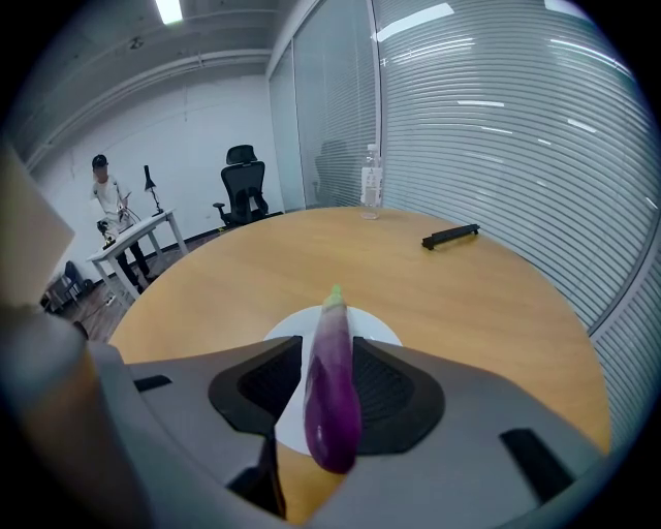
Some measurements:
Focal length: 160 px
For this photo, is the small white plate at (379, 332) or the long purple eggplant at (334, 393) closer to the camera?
the long purple eggplant
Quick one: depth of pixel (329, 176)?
115.5 cm
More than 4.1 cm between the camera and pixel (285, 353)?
yes
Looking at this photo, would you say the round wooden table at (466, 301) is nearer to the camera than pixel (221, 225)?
yes
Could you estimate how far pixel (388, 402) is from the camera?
5.8 cm
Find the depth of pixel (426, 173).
52.5 cm
